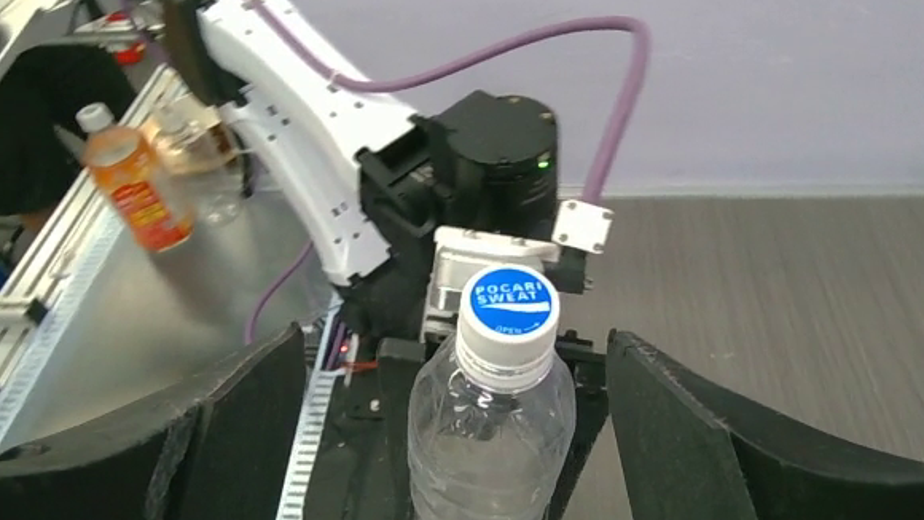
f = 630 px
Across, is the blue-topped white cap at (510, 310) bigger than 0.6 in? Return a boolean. True
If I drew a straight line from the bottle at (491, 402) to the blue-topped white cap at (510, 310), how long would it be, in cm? About 3.9 cm.
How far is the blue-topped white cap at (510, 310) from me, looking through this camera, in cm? About 18.0 cm.
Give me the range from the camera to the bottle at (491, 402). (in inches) About 8.0 in.
